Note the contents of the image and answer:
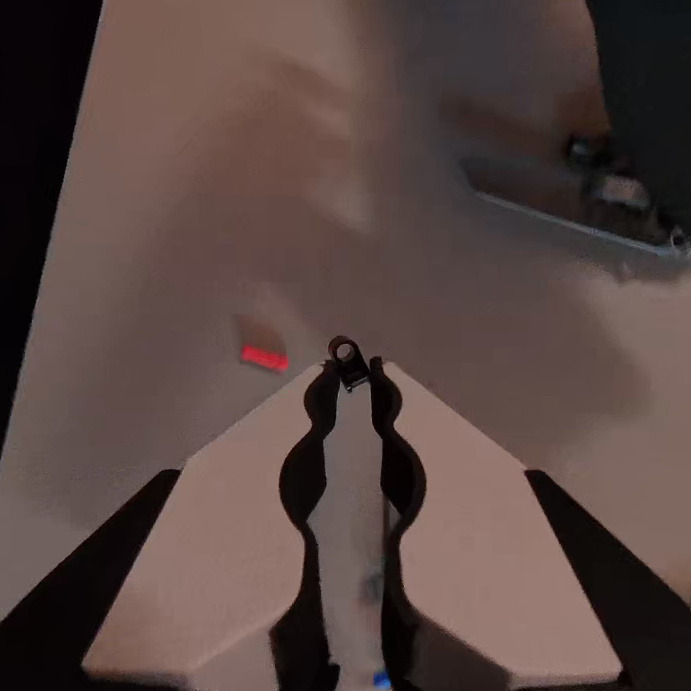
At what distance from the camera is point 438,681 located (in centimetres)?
6.6

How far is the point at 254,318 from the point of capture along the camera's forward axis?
0.613ft

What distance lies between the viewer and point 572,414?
0.198 m

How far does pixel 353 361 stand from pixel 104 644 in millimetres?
98

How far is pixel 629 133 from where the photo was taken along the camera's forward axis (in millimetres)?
109

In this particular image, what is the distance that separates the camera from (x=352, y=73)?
196 millimetres

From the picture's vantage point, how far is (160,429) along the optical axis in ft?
0.593

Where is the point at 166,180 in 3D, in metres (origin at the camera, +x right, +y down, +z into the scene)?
(-0.058, -0.052, 0.186)

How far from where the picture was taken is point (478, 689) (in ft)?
0.200

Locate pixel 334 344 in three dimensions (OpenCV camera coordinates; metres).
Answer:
(-0.003, 0.001, 0.156)

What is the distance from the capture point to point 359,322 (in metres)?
0.191

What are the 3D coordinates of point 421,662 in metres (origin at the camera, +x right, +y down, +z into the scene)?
(0.010, 0.042, 0.067)

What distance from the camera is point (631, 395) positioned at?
0.659 ft

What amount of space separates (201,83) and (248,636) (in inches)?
6.96

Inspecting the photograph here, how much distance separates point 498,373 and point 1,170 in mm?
274
